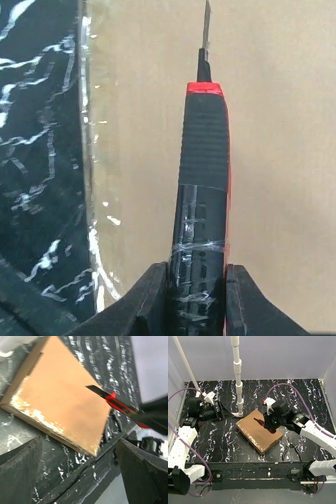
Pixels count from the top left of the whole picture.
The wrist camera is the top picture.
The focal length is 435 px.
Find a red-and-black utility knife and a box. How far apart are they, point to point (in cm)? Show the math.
Red-and-black utility knife: at (201, 198), depth ≈ 13.7 cm
Box: at (306, 127), depth ≈ 24.9 cm
Offset in the image plane ≈ 7.3 cm
Depth offset = 24.9 - 13.7 = 11.2 cm
Distance = sqrt(offset in the image plane^2 + depth offset^2) = sqrt(7.3^2 + 11.2^2) = 13.4 cm
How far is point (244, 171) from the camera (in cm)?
25.7
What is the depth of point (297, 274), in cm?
26.0
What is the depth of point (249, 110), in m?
0.25
